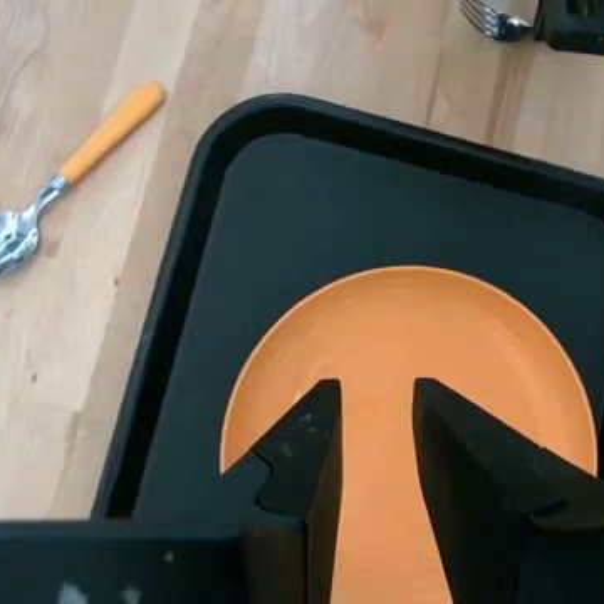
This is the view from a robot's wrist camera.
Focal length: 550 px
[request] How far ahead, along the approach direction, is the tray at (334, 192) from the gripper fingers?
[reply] About 309mm along the axis.
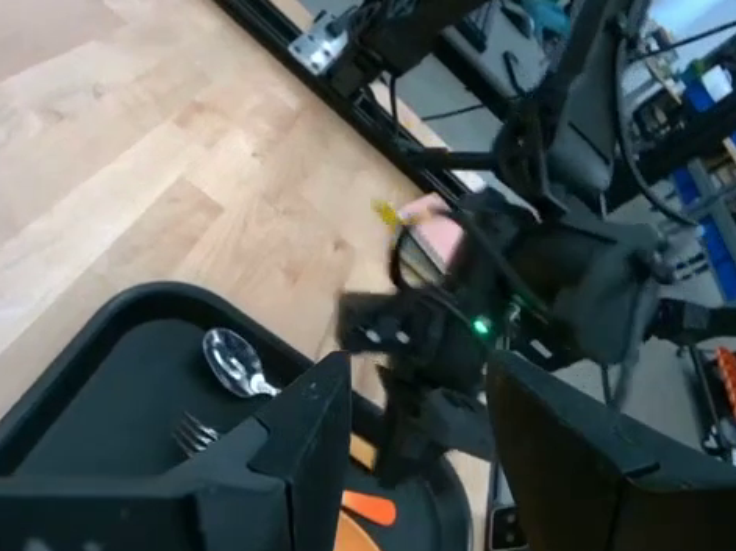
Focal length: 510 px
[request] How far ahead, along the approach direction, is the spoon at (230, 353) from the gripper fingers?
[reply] About 249mm along the axis.
